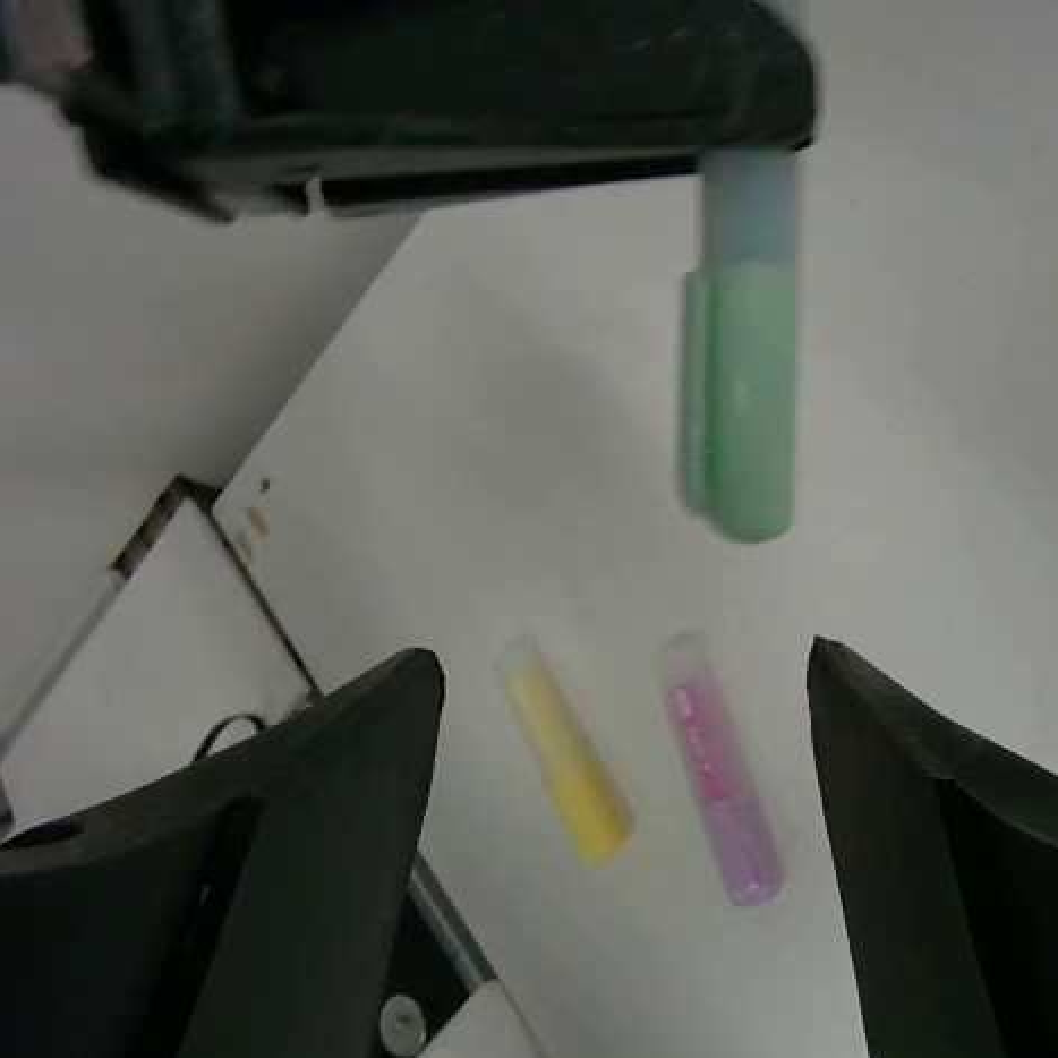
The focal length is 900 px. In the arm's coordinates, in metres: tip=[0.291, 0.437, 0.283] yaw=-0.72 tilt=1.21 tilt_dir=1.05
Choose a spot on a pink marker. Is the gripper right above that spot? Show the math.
Pink marker: pixel (732, 814)
Going straight down, the gripper lands at: (931, 748)
Offset right in the image ≈ -0.083 m
Offset up in the image ≈ -0.025 m
Image right, in the arm's axes = (cos(yaw), sin(yaw)) = (cos(-0.72), sin(-0.72)) = (0.752, -0.659)
Image up, in the arm's axes = (-sin(yaw), cos(yaw)) = (0.659, 0.752)
Move = offset right · image right + offset up · image up = -0.083 · (0.752, -0.659) + (-0.025) · (0.659, 0.752) = (-0.079, 0.036) m
Target = tip + move = (0.291, 0.437) + (-0.079, 0.036) = (0.212, 0.473) m
Distance to move = √((-0.079)² + 0.036²) = 0.087 m
Lined up (within 0.02 m)? 0.087 ≥ 0.02, so no
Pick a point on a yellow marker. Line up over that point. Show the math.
Yellow marker: pixel (587, 798)
Going straight down, the gripper lands at: (931, 748)
Offset right in the image ≈ -0.158 m
Offset up in the image ≈ -0.017 m
Image right, in the arm's axes = (cos(yaw), sin(yaw)) = (cos(-0.72), sin(-0.72)) = (0.752, -0.659)
Image up, in the arm's axes = (-sin(yaw), cos(yaw)) = (0.659, 0.752)
Move = offset right · image right + offset up · image up = -0.158 · (0.752, -0.659) + (-0.017) · (0.659, 0.752) = (-0.130, 0.091) m
Target = tip + move = (0.291, 0.437) + (-0.130, 0.091) = (0.161, 0.528) m
Distance to move = √((-0.130)² + 0.091²) = 0.159 m
Already lined up (within 0.02 m)? 0.159 ≥ 0.02, so no
